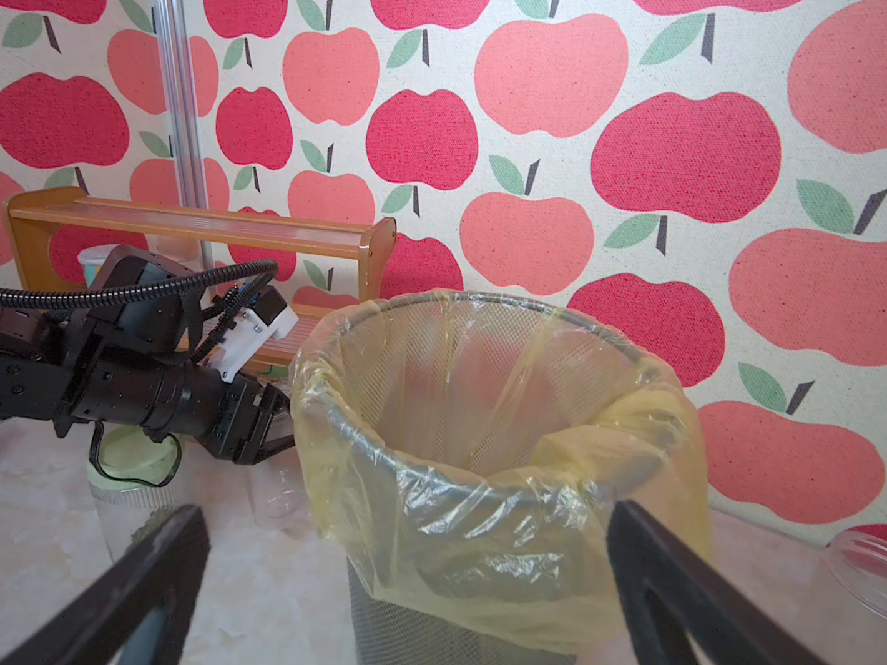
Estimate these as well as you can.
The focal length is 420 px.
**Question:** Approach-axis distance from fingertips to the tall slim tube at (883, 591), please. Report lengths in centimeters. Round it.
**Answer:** roughly 9 cm

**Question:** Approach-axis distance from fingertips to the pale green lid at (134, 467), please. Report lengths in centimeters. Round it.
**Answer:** roughly 20 cm

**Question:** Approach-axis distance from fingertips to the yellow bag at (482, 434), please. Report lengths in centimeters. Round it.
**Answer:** roughly 25 cm

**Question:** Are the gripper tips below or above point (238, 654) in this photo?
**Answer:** above

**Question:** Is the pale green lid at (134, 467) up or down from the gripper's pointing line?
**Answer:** down

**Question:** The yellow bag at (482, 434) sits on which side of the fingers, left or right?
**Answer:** right

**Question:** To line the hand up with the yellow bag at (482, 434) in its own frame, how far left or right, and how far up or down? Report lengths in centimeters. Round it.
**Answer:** right 8 cm / down 22 cm

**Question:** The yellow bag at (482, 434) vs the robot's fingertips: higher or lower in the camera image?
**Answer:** higher

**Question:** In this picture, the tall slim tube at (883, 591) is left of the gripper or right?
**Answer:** right

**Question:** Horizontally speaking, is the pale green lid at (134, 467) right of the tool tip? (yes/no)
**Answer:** no

